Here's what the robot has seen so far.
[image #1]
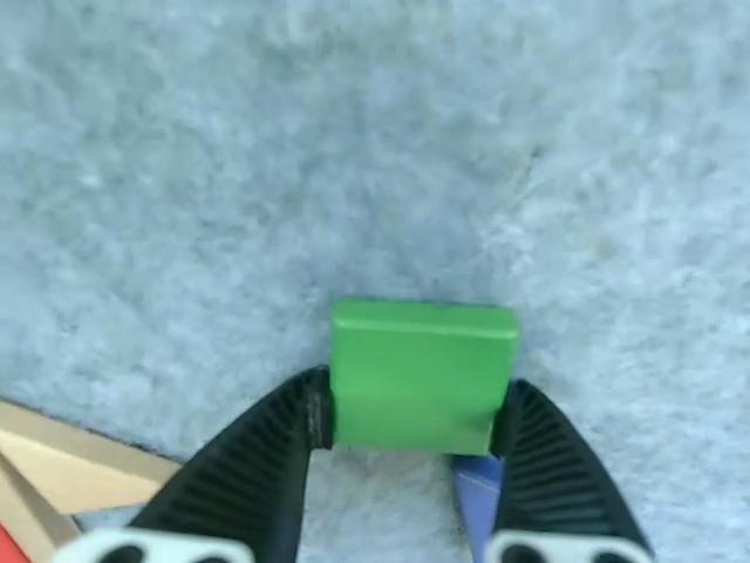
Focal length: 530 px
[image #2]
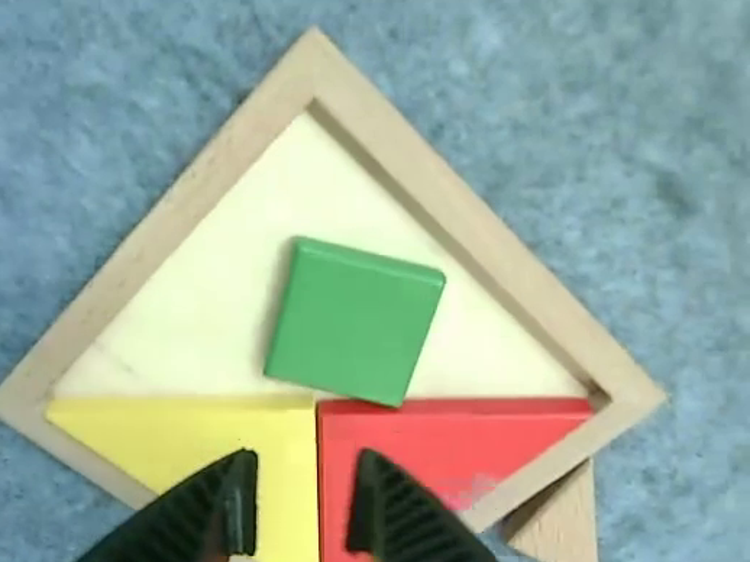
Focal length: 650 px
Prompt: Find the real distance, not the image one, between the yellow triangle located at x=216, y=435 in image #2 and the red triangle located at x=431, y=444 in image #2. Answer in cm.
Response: The distance separating the yellow triangle located at x=216, y=435 in image #2 and the red triangle located at x=431, y=444 in image #2 is roughly 5.4 cm.

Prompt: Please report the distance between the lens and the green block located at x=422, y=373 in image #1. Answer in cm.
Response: Along the camera's viewing axis, the green block located at x=422, y=373 in image #1 is 9.8 cm out.

